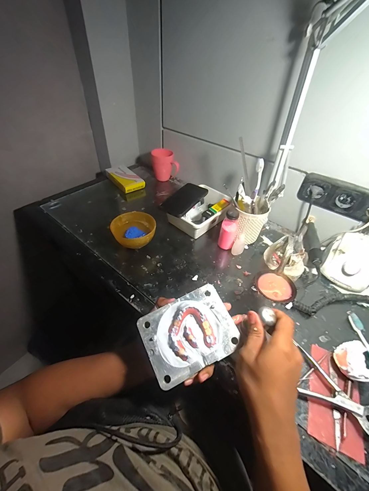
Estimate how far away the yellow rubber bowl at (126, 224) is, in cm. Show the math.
Edges: (109, 227), (156, 227)
Actual size ≈ 12.3 cm
Size in pixels = 156 − 109 = 47 px
Focal length ≈ 220 px
Depth = focal length × actual size ÷ size in pixels = 220 × 12.3 ÷ 47 = 57.6 cm
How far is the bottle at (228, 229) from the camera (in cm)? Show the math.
Edges: (233, 207), (224, 250)
Actual size ≈ 11.4 cm
Size in pixels = √((233 − 224)² + (250 − 207)²) = 44 px
Depth = focal length × actual size ÷ size in pixels = 220 × 11.4 ÷ 44 = 57.0 cm
